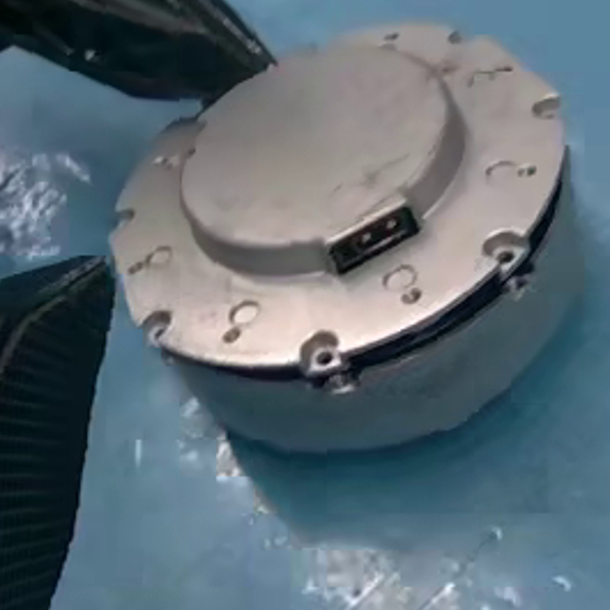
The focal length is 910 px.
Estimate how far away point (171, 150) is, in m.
0.186
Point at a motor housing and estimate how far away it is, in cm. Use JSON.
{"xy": [362, 321], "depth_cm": 14.8}
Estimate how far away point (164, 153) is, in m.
0.186
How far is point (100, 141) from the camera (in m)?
0.258
